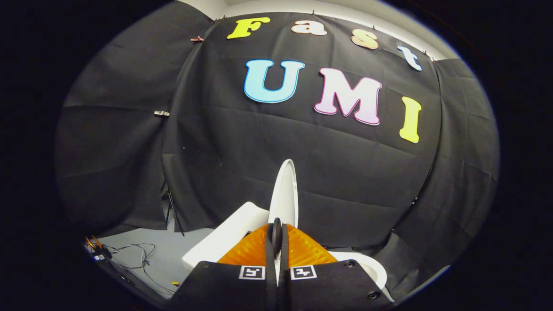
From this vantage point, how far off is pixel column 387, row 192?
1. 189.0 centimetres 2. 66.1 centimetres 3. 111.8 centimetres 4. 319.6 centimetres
2. 66.1 centimetres
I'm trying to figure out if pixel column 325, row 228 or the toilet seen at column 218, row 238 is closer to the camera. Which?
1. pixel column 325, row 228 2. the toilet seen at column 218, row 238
2. the toilet seen at column 218, row 238
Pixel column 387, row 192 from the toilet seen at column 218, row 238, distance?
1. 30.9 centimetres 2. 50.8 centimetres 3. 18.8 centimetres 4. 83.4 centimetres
4. 83.4 centimetres
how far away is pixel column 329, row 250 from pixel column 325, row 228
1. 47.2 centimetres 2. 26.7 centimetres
2. 26.7 centimetres
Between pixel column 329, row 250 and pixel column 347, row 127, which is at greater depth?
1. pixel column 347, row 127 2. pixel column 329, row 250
2. pixel column 329, row 250
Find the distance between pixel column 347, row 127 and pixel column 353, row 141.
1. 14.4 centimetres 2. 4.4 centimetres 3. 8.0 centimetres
3. 8.0 centimetres
